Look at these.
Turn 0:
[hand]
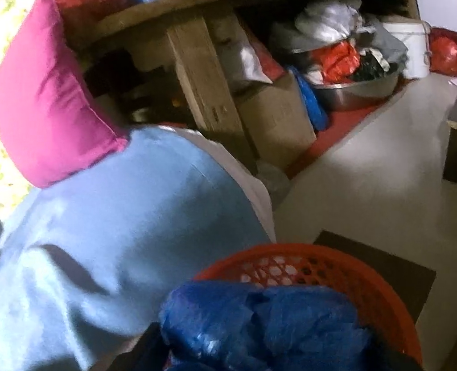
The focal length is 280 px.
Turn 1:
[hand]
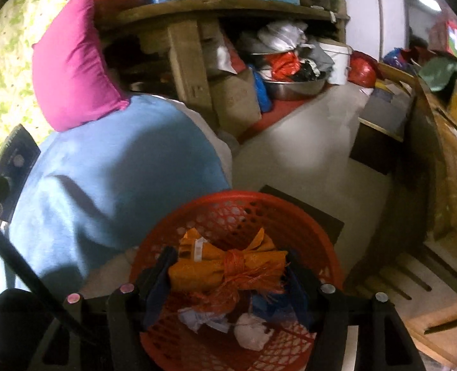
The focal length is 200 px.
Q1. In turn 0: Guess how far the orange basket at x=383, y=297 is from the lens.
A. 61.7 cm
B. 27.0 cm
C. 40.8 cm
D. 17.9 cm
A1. D

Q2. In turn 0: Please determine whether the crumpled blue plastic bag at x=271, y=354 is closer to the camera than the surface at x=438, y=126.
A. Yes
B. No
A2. A

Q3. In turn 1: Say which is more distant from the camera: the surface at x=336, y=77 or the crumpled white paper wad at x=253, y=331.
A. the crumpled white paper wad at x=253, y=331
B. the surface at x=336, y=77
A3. B

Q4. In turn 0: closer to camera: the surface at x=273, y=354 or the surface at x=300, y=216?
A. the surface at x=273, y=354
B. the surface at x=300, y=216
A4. A

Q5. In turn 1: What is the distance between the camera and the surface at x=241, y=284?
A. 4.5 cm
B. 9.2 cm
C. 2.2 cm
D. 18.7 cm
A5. B

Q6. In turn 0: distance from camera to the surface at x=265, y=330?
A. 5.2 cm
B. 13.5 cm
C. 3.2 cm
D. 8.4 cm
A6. D

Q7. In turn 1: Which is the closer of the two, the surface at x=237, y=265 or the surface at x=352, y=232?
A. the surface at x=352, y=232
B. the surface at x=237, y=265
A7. B

